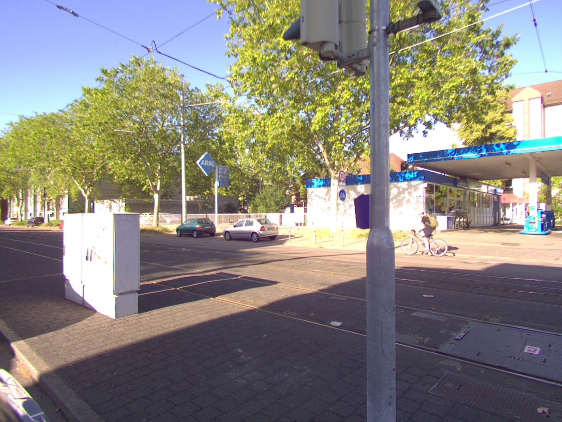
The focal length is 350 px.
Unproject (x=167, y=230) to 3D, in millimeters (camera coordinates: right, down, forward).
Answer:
(-10159, 1702, 31622)

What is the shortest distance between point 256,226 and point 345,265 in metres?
12.3

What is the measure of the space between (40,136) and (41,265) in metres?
36.0

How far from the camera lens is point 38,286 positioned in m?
7.09

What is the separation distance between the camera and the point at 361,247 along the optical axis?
16.9 meters

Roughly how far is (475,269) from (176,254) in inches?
384

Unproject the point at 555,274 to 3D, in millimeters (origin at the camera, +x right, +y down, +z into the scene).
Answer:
(6252, 1406, 7871)

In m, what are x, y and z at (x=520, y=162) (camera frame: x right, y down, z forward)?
(15.95, -3.10, 23.05)

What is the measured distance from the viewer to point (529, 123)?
4877 centimetres

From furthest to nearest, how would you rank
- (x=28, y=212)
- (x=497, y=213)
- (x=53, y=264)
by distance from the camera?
(x=28, y=212) > (x=497, y=213) > (x=53, y=264)

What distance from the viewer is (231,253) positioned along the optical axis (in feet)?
42.5

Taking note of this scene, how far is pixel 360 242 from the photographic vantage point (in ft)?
61.2

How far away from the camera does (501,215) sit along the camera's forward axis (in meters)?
41.0

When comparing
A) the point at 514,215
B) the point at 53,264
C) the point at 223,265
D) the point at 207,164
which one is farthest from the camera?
the point at 514,215

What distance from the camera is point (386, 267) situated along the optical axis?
900 centimetres

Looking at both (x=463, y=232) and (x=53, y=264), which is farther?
(x=463, y=232)

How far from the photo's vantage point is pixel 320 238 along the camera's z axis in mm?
21371

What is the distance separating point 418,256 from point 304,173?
5034 cm

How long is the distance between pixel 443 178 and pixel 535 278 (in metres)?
19.4

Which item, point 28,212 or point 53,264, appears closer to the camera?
point 53,264

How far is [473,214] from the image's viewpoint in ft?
104

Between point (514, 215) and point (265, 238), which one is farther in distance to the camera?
point (514, 215)

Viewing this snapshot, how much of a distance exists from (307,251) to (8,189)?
6756cm
